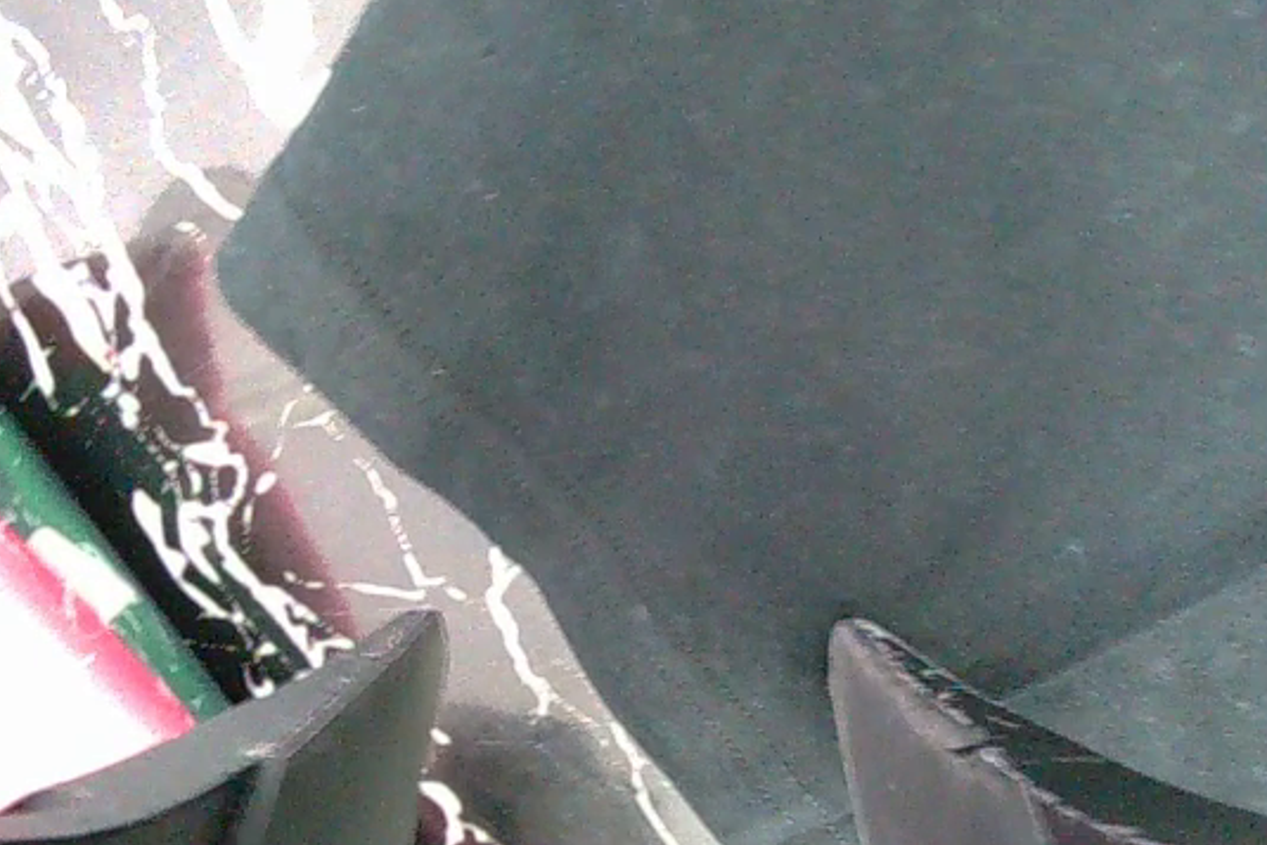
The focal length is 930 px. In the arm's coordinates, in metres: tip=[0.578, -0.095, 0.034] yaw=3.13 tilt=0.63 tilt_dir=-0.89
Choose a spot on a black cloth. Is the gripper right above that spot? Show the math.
Black cloth: pixel (924, 287)
Spot straight below the gripper: (670, 597)
Error right in the picture: about 0.036 m
Error up in the picture: about 0.056 m
Picture right, in the arm's axes = (cos(yaw), sin(yaw)) = (cos(3.13), sin(3.13)) = (-1.000, 0.012)
Picture up, in the arm's axes = (-sin(yaw), cos(yaw)) = (-0.012, -1.000)
Move = error right * picture right + error up * picture up = 0.036 * (-1.000, 0.012) + 0.056 * (-0.012, -1.000) = (-0.037, -0.056) m
New position = tip + move = (0.578, -0.095) + (-0.037, -0.056) = (0.541, -0.151) m
Distance to move = sqrt((-0.037)^2 + (-0.056)^2) = 0.067 m
Lined up (within 0.02 m)? 0.067 >= 0.02, so no
